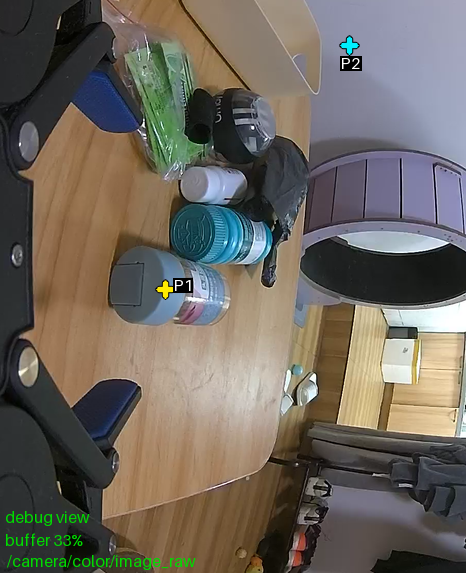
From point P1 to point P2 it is 1014 mm.
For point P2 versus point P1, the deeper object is point P2.
